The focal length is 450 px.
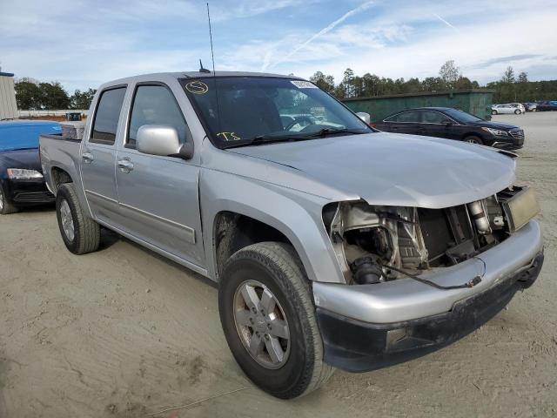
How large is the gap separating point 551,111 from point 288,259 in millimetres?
62211

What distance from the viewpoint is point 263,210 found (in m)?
2.39

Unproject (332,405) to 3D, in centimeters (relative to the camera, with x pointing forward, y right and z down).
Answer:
(248, 29, 107)

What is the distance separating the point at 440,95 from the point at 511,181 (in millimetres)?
15808

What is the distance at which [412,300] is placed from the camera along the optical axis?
199cm

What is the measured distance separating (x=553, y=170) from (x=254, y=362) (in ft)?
28.9

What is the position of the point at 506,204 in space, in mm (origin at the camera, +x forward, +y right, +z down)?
(2672, 1344, -28)

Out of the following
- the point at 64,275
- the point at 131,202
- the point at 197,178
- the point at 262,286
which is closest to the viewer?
the point at 262,286

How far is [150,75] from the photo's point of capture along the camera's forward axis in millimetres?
3713

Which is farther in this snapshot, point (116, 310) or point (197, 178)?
point (116, 310)

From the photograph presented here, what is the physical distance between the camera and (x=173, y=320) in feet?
11.5

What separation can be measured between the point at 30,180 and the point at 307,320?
6.45 m

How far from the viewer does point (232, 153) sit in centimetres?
275

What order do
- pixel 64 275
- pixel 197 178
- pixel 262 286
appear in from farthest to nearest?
pixel 64 275
pixel 197 178
pixel 262 286

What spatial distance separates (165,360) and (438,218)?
1.92m

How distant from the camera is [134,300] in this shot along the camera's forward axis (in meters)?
3.87

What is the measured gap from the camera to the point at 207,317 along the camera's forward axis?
11.6 ft

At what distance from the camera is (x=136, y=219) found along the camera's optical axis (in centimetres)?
369

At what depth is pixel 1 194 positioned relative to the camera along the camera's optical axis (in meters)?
7.39

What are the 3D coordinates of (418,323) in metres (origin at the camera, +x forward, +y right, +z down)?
(2.01, 0.62, 0.51)

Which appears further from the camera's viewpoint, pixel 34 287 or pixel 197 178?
pixel 34 287

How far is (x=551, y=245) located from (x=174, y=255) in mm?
3772

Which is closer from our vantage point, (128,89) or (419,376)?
(419,376)
